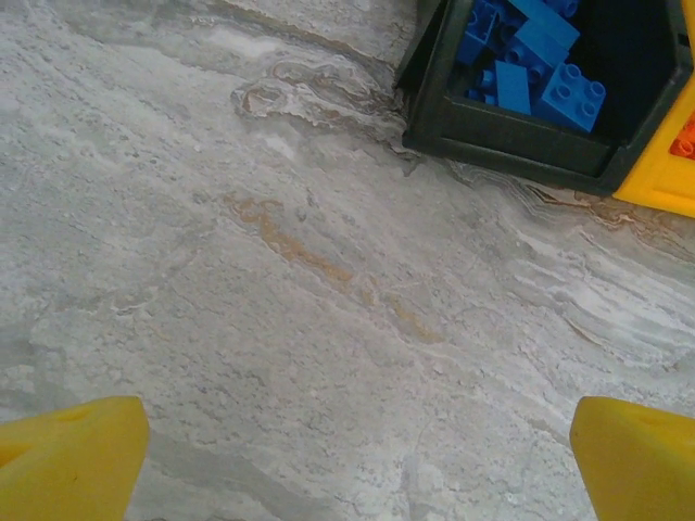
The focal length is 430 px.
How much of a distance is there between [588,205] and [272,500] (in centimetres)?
23.6

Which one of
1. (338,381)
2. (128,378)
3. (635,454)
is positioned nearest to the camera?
(635,454)

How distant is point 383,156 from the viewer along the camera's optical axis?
0.757ft

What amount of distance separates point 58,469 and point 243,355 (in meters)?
0.116

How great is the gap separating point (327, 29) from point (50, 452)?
245 mm

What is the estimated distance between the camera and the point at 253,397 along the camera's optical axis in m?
0.180

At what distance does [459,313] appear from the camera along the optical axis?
0.216 meters

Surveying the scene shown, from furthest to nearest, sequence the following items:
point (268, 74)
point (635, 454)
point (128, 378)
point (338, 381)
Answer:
point (268, 74) → point (338, 381) → point (128, 378) → point (635, 454)

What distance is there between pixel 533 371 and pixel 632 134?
12.8 cm

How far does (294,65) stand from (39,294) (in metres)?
0.166

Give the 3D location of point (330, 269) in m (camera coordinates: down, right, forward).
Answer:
(0.004, -0.011, 0.205)

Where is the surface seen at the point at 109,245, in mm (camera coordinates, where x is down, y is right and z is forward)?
(-7, -105, 182)

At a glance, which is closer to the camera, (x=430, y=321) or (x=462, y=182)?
(x=430, y=321)

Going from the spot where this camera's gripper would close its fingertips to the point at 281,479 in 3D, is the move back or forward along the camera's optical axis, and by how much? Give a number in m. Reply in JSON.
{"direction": "forward", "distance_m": 0.081}

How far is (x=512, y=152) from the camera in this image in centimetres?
21.2

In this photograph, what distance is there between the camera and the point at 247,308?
0.189m

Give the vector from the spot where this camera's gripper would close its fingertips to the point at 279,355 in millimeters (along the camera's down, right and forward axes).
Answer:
(6, -33, 94)

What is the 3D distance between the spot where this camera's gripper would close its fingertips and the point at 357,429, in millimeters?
102

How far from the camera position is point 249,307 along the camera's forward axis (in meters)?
0.190

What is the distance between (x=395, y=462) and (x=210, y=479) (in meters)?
0.078

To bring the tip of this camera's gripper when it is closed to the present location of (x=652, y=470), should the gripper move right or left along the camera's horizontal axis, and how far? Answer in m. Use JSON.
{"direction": "right", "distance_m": 0.048}

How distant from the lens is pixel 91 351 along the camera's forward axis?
0.555 feet

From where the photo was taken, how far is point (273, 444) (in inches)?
6.95

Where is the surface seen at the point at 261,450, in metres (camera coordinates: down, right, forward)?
(0.078, -0.038, 0.175)

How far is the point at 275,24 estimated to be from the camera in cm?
23.8

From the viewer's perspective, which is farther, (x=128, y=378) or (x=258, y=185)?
(x=258, y=185)

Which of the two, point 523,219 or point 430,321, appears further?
point 523,219
